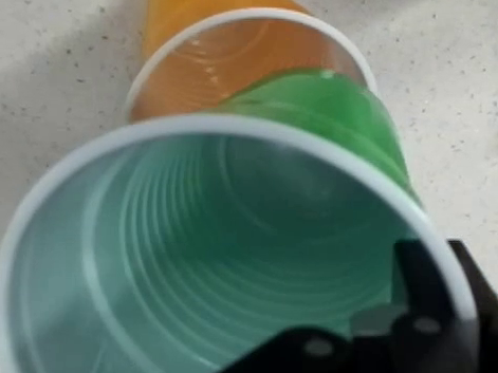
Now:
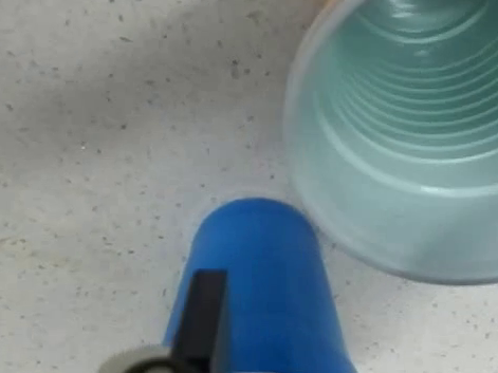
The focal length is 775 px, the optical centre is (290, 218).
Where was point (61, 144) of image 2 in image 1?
[30, 168]
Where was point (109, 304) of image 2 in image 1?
hidden
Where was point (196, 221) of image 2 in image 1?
hidden
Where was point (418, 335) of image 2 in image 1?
hidden
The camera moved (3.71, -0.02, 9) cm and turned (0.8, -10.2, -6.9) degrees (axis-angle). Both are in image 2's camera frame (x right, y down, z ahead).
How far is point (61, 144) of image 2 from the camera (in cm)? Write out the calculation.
Match in image 1: (30, 168)
Lens distortion: small
Without the rotation = (30, 168) rotated by (-0.8, 10.2, 6.9) degrees = (183, 159)
Shift in x = 183 - 61 = 122 px
Pixels from centre = 183 - 290 = -107 px
Depth = (focal length × move right - pixels from centre × move ahead) / shift = (775 × 3.71 - (-107) × 9) / 122 = (2875.25 - (-963)) / 122 = 3838.25 / 122 = 31.5 cm
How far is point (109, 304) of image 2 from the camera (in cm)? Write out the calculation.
Match in image 1: hidden, so can't triangulate
Depth by eye ≈ 36.9 cm
